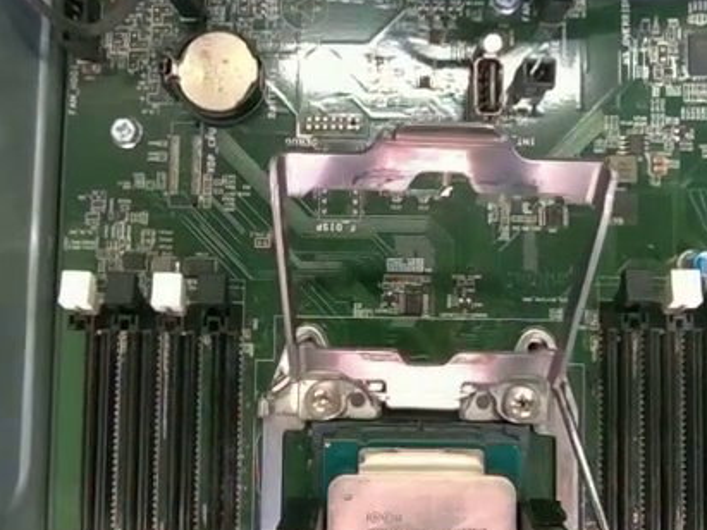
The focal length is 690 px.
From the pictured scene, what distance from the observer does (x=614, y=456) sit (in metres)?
0.16

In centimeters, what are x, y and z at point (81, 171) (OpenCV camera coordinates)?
(-6.8, -2.3, 17.2)

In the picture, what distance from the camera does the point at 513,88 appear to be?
168 mm

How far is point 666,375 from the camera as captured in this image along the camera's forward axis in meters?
0.16

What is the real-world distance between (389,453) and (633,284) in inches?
2.63

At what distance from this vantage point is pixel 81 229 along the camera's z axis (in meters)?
0.17

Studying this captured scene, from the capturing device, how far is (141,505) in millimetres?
165

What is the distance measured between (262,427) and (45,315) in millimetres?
59

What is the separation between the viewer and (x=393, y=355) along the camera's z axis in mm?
163

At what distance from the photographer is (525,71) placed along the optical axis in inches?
6.33

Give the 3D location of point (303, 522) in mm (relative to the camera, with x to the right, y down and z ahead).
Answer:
(-10, 54, 143)

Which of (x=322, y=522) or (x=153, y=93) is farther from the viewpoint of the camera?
(x=153, y=93)

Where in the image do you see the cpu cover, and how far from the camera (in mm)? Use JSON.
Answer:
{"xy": [436, 157], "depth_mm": 120}

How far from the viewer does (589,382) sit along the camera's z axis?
0.533 feet

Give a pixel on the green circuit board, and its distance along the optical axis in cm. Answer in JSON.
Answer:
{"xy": [401, 47], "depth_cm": 17.0}

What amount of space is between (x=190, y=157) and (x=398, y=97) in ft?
0.18

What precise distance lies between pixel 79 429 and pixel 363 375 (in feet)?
0.23
